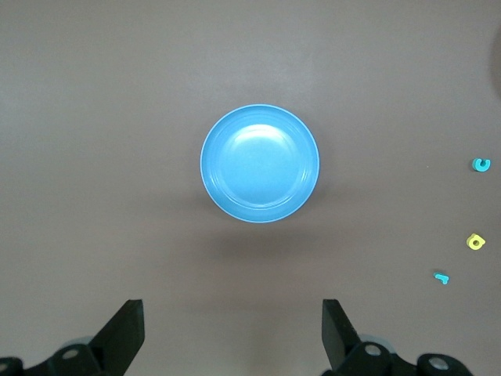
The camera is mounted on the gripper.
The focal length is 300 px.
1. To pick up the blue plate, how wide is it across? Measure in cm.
19.7
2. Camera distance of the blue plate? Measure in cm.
52.3
